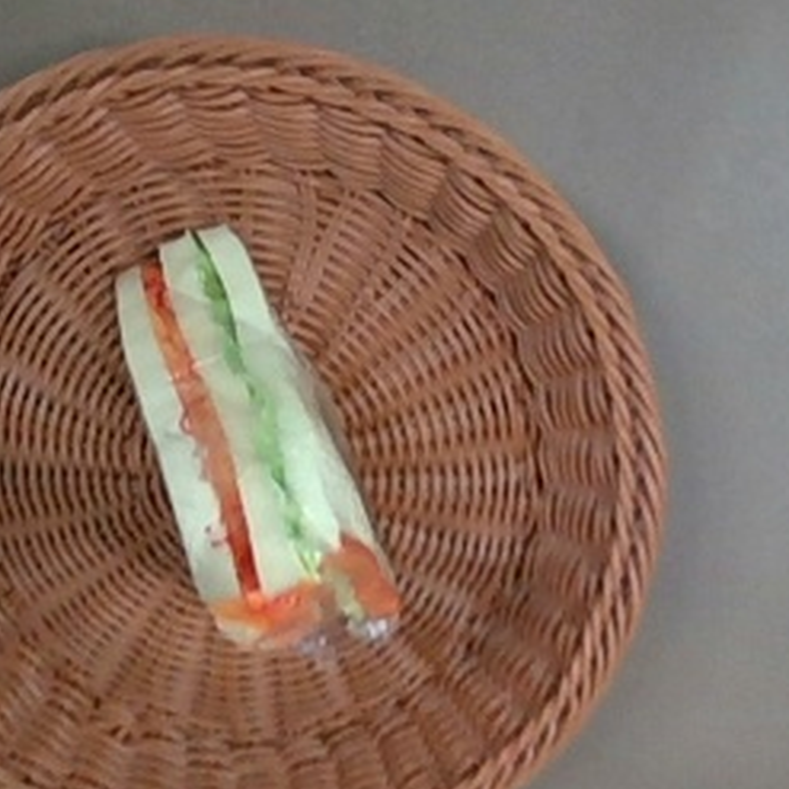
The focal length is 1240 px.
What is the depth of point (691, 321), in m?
0.456
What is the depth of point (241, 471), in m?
0.361
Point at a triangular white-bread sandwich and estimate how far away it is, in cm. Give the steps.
Position in the image: (273, 522)
Opposite edges: (164, 482), (324, 417)
Size in the image = sqrt((324 - 164)**2 + (482 - 417)**2) = 173 px
True size ~ 5.2 cm
Depth = focal length * true size / size in the image = 1240 * 5.2 / 173 = 37.3 cm
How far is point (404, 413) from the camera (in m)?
0.446
